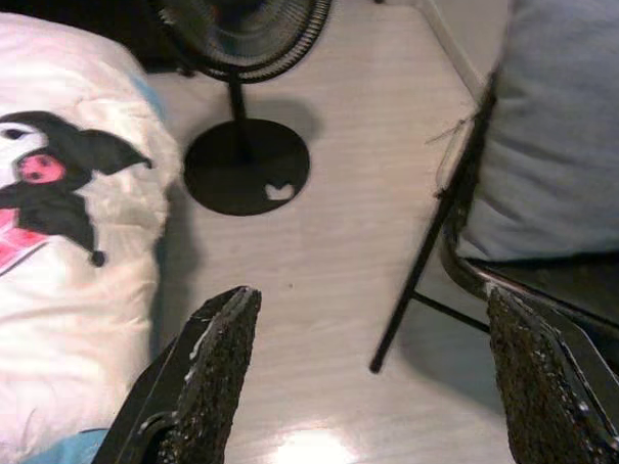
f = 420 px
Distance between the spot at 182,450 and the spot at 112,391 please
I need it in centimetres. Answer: Around 31.2 cm.
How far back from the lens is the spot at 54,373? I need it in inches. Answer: Around 12.5 in.
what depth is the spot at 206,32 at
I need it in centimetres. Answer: Around 66.9 cm.
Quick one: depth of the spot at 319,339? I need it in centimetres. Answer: Around 80.5 cm.
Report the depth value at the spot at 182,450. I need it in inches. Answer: Around 2.6 in.
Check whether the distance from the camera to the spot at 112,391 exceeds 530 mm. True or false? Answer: False.
